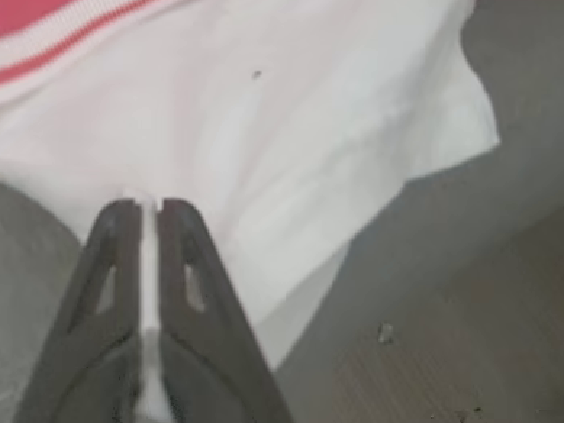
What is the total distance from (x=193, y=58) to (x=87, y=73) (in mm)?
24

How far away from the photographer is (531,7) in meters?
0.276

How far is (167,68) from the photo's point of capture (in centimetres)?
14.9

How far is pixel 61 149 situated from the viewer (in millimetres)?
140

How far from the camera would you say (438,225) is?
0.246 metres

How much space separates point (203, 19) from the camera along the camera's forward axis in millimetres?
157

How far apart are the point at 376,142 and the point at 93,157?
2.25 inches

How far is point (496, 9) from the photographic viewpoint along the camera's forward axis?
26.7 centimetres

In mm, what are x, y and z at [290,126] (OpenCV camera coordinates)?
(1, -17, 142)

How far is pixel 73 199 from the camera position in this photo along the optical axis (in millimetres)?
134

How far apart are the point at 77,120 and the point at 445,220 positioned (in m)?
0.144

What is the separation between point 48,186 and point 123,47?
1.48 inches

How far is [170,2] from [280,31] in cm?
2.6

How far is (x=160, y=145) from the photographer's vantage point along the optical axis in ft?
0.451

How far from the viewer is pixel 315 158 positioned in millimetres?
140

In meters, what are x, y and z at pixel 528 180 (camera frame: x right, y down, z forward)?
(0.087, -0.012, 0.276)

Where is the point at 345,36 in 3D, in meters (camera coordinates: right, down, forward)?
(0.014, -0.039, 0.159)
